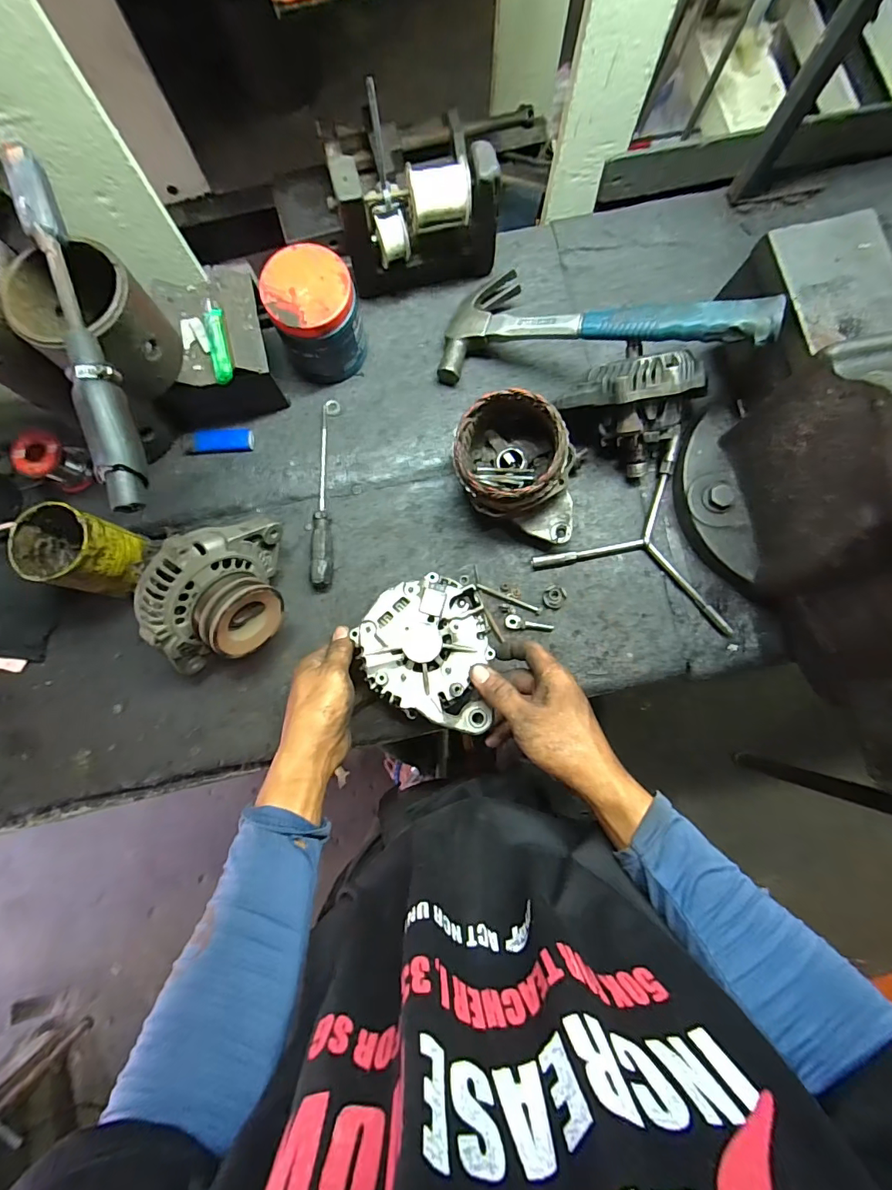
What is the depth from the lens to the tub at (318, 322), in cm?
52.6
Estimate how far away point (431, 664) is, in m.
0.427
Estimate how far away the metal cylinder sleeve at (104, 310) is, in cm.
37.1
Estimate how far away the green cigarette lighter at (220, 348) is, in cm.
48.6
